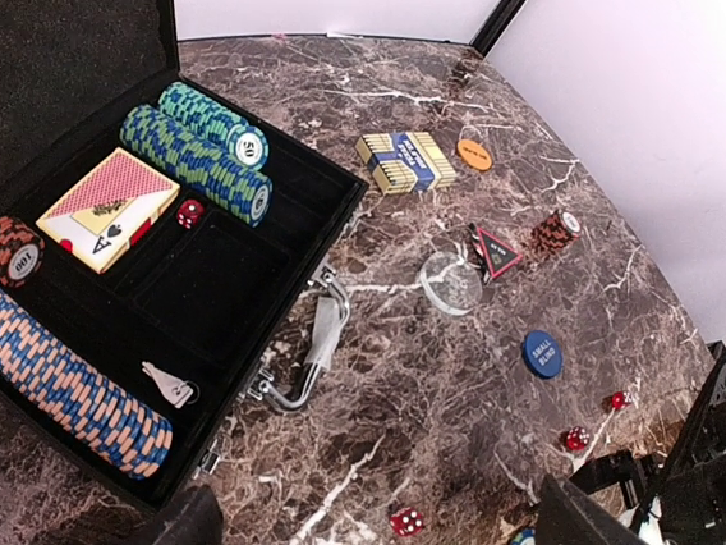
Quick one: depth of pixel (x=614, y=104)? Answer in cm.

Close to 63.8 cm.

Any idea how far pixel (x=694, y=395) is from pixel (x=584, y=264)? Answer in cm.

Straight line: 25.9 cm.

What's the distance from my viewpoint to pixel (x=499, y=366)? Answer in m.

0.363 m.

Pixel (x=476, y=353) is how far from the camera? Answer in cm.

36.1 cm.

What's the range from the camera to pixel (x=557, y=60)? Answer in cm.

That's 69.6 cm.

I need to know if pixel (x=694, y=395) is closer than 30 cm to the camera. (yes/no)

No

